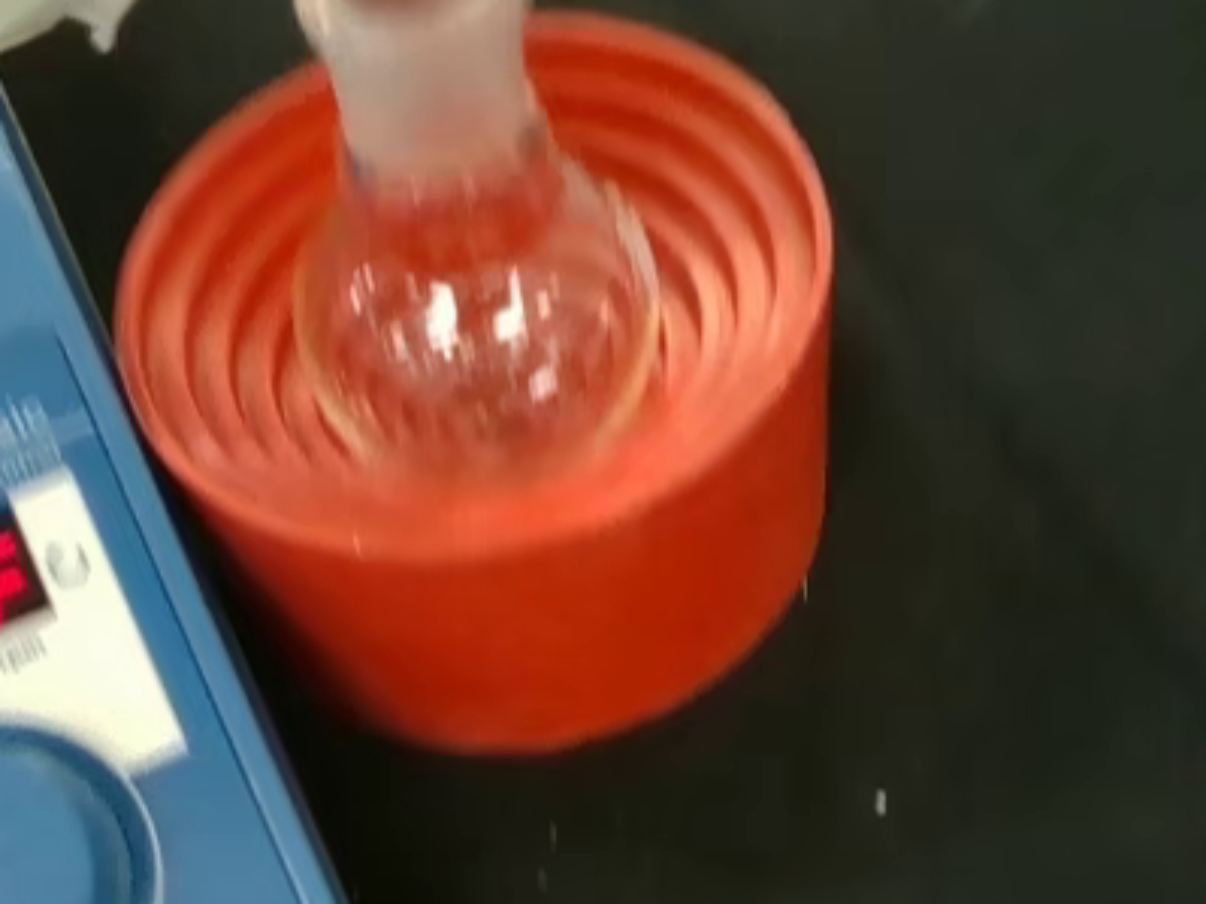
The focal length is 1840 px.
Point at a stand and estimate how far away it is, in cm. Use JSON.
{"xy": [491, 551], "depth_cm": 21.8}
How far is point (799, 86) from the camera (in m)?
0.314
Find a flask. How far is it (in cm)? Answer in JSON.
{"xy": [466, 267], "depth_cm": 22.9}
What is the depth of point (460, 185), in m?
0.220
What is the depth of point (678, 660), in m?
0.248
